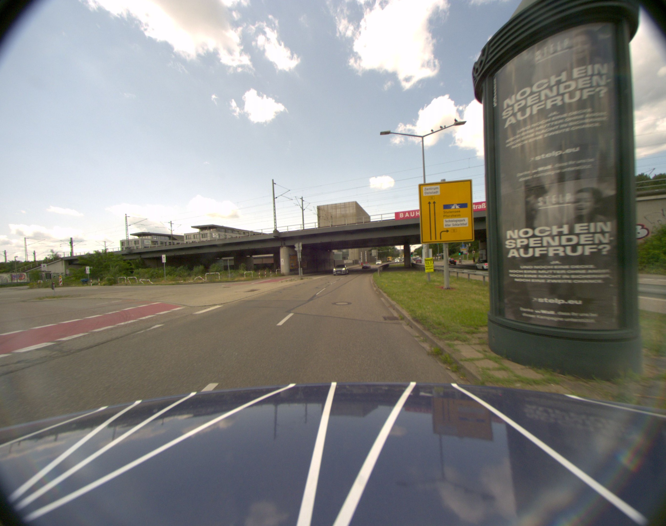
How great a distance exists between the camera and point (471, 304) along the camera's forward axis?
26.5 feet

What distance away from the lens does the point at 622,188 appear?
8.46 ft

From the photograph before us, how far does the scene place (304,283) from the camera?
69.3ft

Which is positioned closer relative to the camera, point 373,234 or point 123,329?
point 123,329

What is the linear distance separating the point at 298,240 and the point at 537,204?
3640cm

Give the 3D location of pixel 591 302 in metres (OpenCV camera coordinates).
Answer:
(2.85, 0.41, 2.59)

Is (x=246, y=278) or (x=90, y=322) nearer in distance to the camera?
(x=90, y=322)

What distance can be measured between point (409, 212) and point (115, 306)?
27.9 m

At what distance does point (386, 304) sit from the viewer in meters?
9.11

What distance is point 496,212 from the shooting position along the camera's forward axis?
128 inches

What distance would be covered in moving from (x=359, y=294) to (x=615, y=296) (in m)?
10.4

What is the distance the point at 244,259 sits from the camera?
71524mm

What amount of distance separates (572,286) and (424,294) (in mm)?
8365

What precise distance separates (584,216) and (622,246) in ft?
1.68

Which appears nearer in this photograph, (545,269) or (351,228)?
(545,269)

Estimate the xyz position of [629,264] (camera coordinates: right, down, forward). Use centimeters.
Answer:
(321, -1, 254)

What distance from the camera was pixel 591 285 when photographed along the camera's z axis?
260cm

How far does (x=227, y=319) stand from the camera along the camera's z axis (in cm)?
744

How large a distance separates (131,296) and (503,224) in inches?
850

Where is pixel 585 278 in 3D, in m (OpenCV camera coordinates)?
(2.81, 0.14, 2.62)

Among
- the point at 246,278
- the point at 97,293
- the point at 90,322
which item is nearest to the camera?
the point at 90,322

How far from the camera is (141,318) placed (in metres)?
8.14

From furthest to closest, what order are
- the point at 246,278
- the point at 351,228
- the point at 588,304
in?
the point at 351,228, the point at 246,278, the point at 588,304
